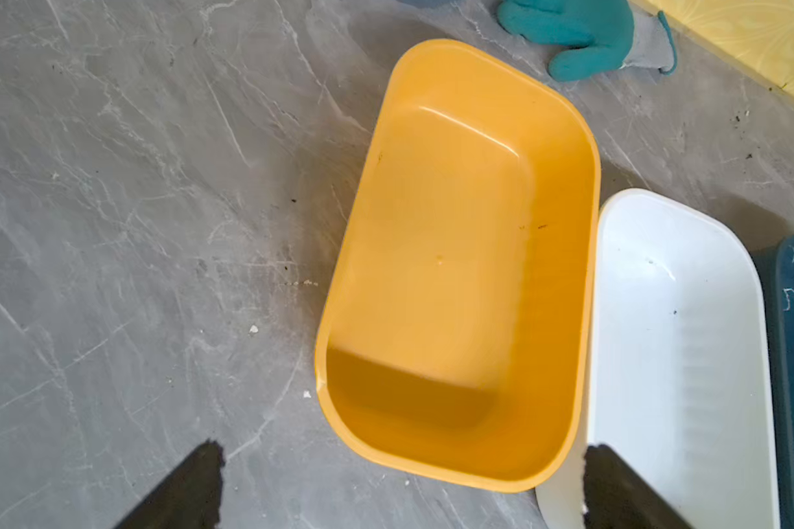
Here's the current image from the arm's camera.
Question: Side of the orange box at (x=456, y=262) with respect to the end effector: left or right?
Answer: right

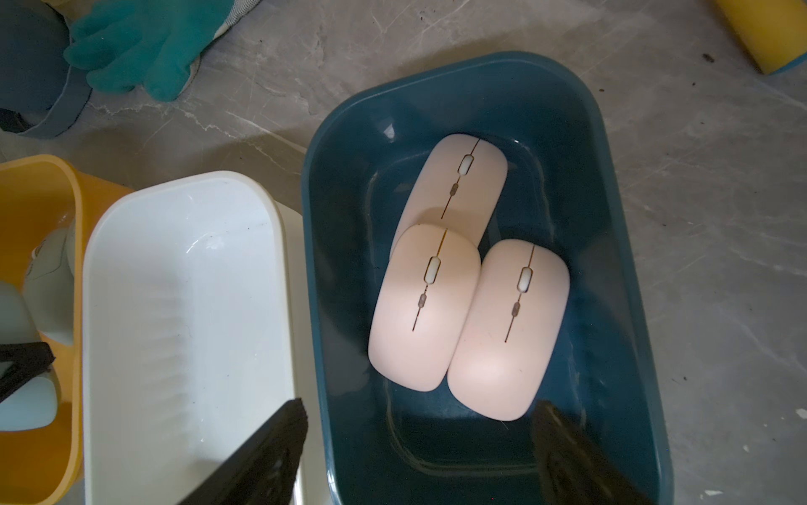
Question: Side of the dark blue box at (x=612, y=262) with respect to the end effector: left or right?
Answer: right

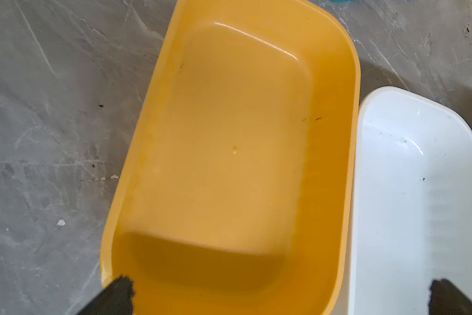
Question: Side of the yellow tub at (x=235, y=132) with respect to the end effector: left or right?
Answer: left

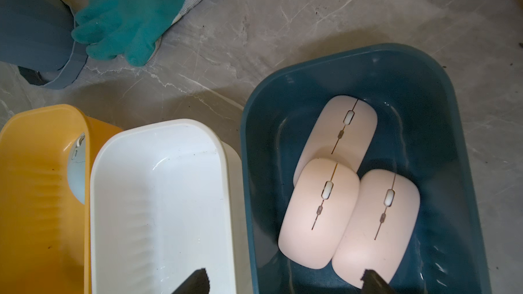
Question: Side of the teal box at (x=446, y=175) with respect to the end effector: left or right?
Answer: right

